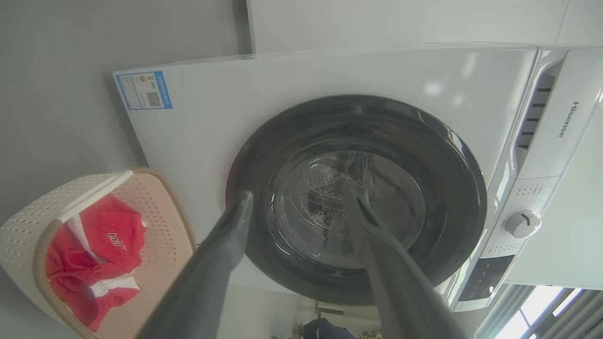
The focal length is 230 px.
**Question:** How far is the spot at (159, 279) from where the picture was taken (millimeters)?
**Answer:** around 511 millimeters

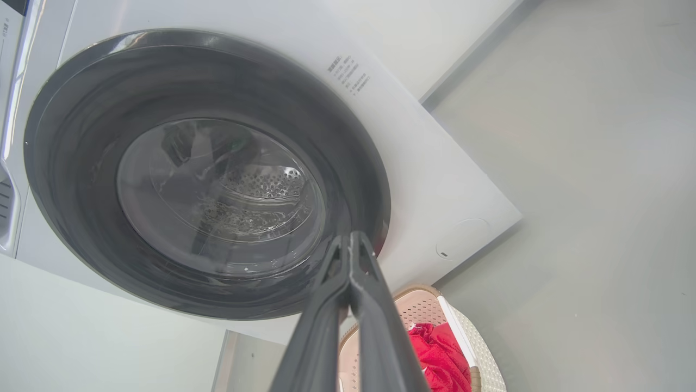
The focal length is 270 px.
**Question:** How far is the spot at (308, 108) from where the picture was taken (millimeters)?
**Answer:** around 291 millimeters

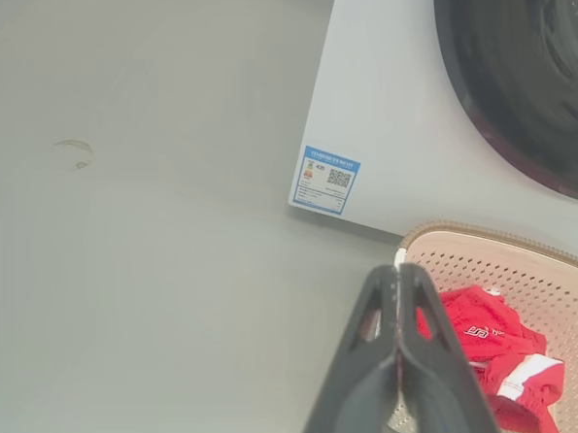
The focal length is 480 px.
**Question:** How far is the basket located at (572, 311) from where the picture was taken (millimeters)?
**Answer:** around 562 millimeters

